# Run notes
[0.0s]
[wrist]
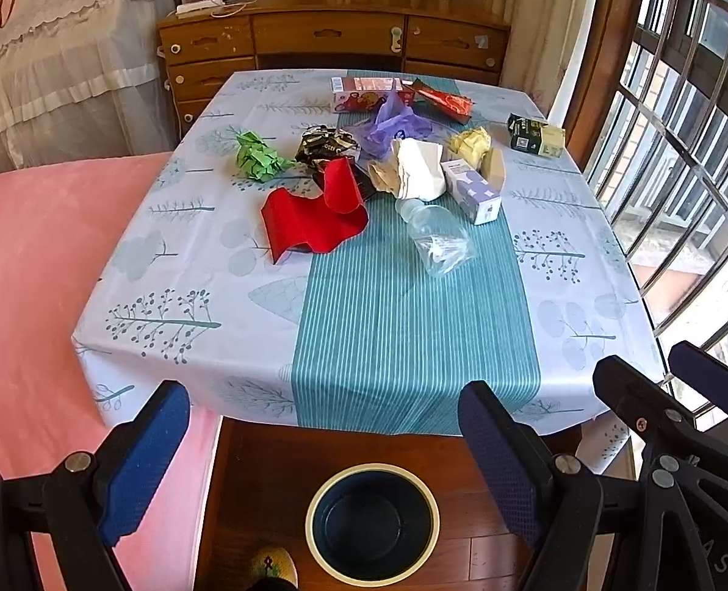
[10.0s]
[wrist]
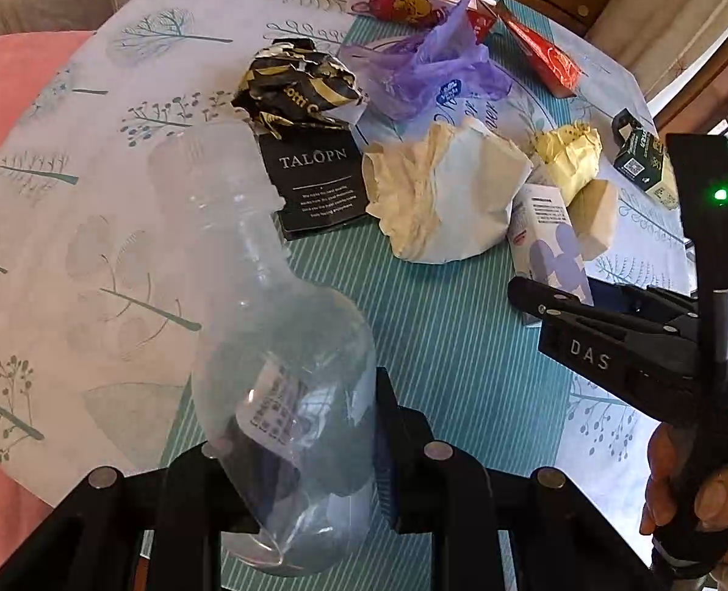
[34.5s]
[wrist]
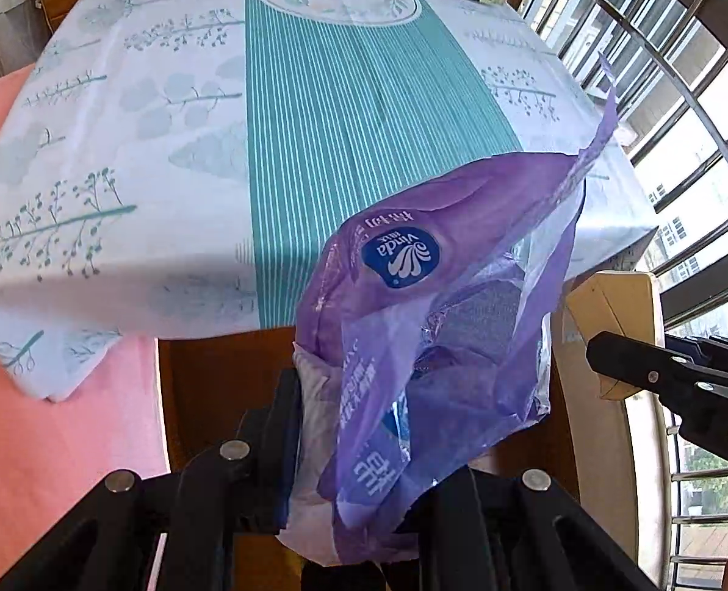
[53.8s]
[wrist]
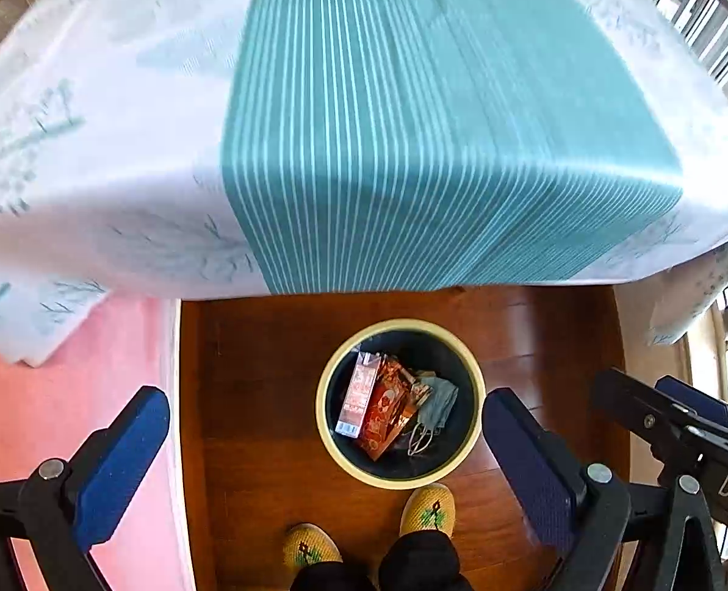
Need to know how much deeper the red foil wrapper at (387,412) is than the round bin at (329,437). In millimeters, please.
98
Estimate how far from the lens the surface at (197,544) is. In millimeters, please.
451
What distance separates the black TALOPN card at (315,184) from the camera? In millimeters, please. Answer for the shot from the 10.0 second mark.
215
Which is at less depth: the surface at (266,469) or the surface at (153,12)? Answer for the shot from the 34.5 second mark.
surface at (266,469)
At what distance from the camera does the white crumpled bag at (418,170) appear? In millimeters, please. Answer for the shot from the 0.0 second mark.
410
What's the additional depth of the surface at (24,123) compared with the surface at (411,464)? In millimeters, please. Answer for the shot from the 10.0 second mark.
110
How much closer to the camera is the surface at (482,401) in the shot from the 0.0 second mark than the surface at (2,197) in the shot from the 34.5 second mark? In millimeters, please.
74
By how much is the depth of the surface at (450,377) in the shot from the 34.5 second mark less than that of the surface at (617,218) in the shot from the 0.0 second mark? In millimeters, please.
808
